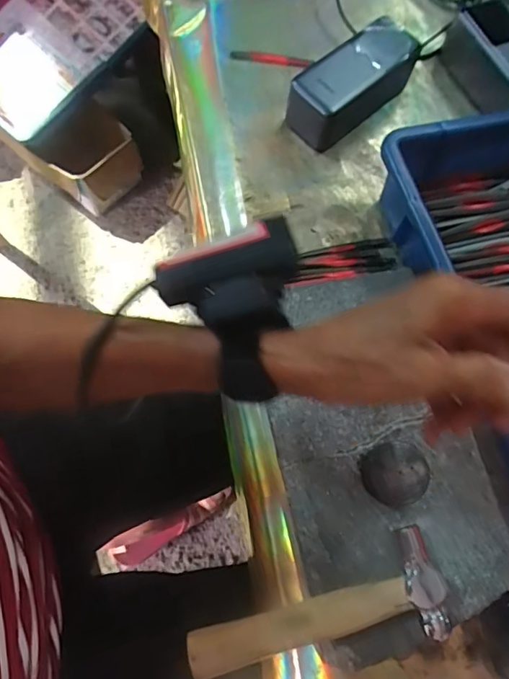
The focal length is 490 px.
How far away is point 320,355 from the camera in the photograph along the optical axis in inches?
8.63

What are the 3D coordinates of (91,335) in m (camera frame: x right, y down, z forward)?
(-0.083, -0.002, 0.249)

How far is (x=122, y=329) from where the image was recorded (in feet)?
0.805

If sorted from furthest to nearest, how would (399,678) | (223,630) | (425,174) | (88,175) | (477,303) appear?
(88,175), (425,174), (399,678), (223,630), (477,303)

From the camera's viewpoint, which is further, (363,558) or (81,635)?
(81,635)

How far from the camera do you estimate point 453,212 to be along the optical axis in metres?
0.415

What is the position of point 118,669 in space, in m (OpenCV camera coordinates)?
(-0.113, 0.273, 0.404)

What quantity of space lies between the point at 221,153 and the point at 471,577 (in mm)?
399

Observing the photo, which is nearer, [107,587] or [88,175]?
[107,587]

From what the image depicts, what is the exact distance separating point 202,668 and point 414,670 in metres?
0.154

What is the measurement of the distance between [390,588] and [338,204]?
1.025ft

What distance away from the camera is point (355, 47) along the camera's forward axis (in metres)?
0.438

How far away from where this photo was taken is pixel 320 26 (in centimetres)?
50.2

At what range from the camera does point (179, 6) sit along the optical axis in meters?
0.518

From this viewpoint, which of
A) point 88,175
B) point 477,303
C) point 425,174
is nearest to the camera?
point 477,303

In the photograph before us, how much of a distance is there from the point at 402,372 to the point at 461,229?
25.3cm

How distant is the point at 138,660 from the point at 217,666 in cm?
17.8

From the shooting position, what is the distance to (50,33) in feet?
2.959

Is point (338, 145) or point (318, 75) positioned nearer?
point (318, 75)

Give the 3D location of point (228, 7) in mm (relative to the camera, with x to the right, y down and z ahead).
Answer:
(-28, -354, 520)

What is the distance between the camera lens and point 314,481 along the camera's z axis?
318 mm

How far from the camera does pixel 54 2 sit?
0.912 m

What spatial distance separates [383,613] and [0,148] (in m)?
1.121
